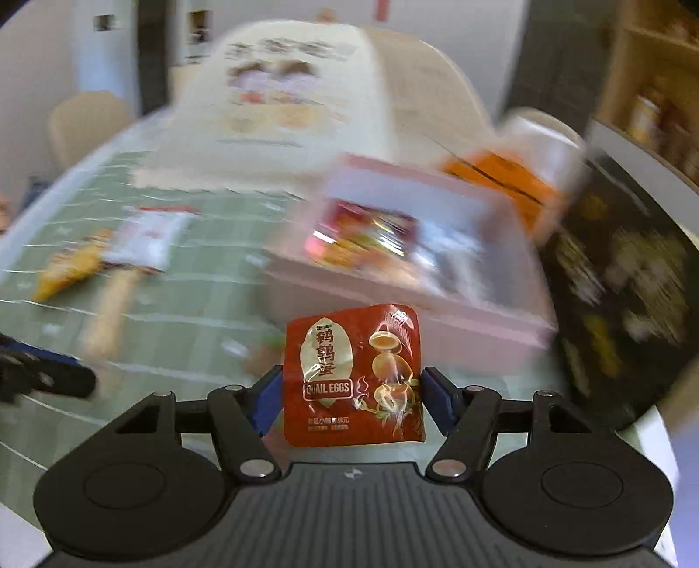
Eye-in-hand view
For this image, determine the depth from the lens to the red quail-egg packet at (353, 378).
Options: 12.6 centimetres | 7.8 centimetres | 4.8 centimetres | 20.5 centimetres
12.6 centimetres
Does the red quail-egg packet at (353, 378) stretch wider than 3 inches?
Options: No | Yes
No
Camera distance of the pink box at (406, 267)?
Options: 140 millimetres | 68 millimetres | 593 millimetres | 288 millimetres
288 millimetres
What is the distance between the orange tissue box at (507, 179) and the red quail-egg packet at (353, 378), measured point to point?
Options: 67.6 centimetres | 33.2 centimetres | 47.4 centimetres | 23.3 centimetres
33.2 centimetres
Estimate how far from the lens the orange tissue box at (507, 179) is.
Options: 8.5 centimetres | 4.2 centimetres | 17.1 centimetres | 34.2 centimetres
34.2 centimetres
